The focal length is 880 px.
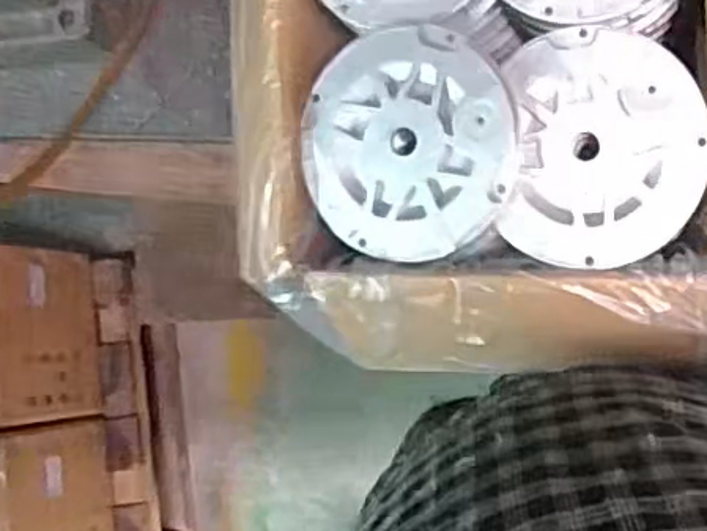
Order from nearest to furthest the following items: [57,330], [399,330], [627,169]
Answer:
[627,169]
[399,330]
[57,330]

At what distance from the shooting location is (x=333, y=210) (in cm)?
54.9

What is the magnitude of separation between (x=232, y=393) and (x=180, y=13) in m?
0.894

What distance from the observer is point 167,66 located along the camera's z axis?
826 millimetres

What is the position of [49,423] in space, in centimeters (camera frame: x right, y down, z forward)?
(-40.5, 21.8, 134.2)

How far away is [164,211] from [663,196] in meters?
1.120

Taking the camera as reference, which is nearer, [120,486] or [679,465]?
[679,465]

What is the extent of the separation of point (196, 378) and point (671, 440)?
128.8 cm

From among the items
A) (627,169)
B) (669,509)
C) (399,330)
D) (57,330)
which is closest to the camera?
(669,509)

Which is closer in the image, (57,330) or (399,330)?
(399,330)

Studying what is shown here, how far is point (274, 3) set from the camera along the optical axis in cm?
54.7

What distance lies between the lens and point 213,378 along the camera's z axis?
1.576 m

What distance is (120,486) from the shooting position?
1446 mm

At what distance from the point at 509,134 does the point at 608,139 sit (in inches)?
2.25

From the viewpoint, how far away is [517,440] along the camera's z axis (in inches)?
14.89

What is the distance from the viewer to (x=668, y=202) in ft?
1.548

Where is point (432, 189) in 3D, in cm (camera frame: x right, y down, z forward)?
(4.8, -4.4, 51.6)

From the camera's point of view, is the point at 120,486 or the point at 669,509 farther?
the point at 120,486

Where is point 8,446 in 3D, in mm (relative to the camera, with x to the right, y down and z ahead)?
(-435, 237, 1279)

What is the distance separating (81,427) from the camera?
1.390 meters

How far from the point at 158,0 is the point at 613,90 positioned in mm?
473

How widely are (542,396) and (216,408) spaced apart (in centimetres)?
120.9

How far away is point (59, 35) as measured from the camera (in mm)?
804
